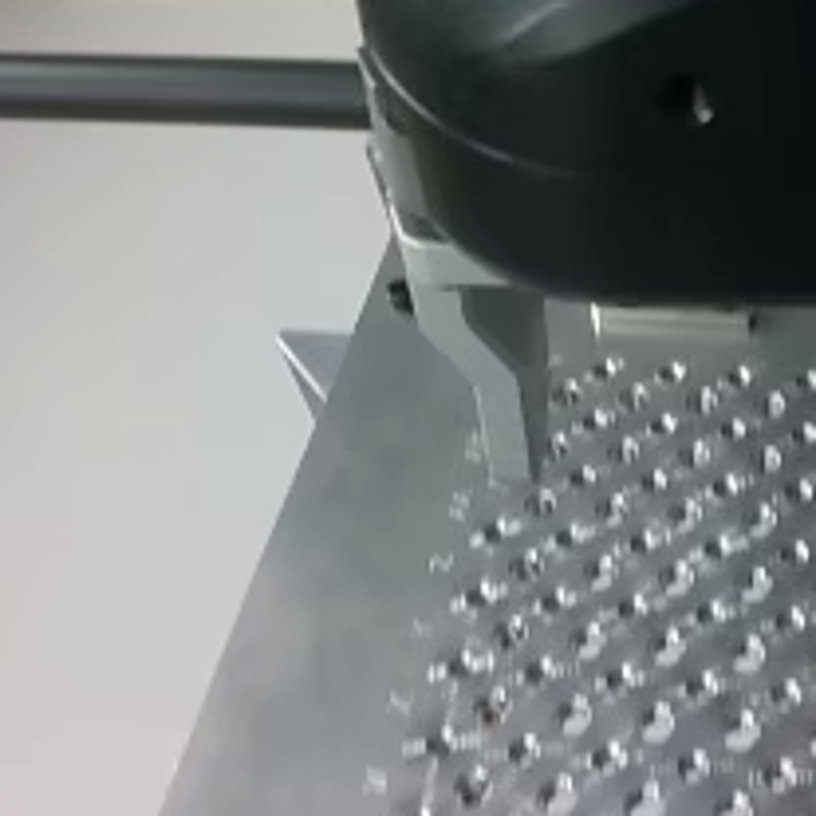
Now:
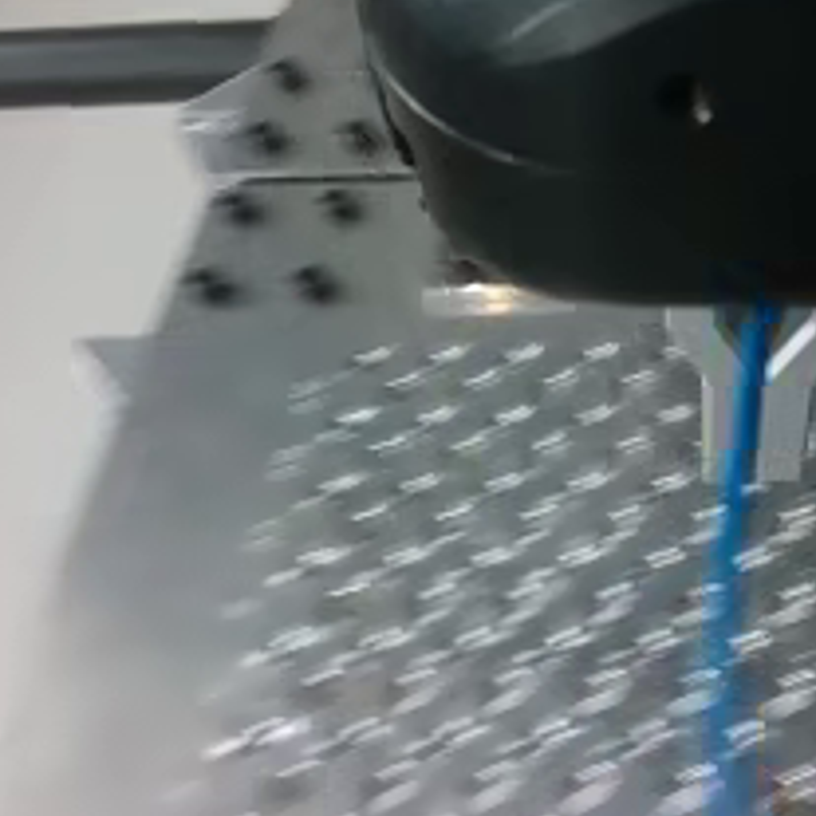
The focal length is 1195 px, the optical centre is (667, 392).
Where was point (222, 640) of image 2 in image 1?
[422, 591]
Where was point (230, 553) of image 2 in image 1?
[428, 519]
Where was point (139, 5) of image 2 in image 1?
[268, 25]
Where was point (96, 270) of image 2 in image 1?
[213, 271]
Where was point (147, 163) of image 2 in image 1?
[266, 174]
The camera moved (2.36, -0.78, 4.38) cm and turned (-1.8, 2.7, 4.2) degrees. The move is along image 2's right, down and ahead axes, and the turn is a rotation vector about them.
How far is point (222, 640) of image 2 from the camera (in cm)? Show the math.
Same point in image 1: (422, 591)
Lens distortion: small
Without the rotation = (422, 591) rotated by (1.8, -2.7, -4.2) degrees = (378, 574)
Parallax in x = 378 - 222 = 156 px
Pixels from centre = 378 - 667 = -289 px
Depth = (focal length * move right - pixels from centre * move ahead) / parallax = (1195 * 2.36 - (-289) * 4.38) / 156 = (2820.2 - (-1265.82)) / 156 = 4086.02 / 156 = 26.2 cm
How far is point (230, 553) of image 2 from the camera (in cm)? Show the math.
Same point in image 1: (428, 519)
Lens distortion: small
Without the rotation = (428, 519) rotated by (1.8, -2.7, -4.2) degrees = (378, 502)
Parallax in x = 378 - 230 = 148 px
Pixels from centre = 378 - 667 = -289 px
Depth = (focal length * move right - pixels from centre * move ahead) / parallax = (1195 * 2.36 - (-289) * 4.38) / 148 = (2820.2 - (-1265.82)) / 148 = 4086.02 / 148 = 27.6 cm
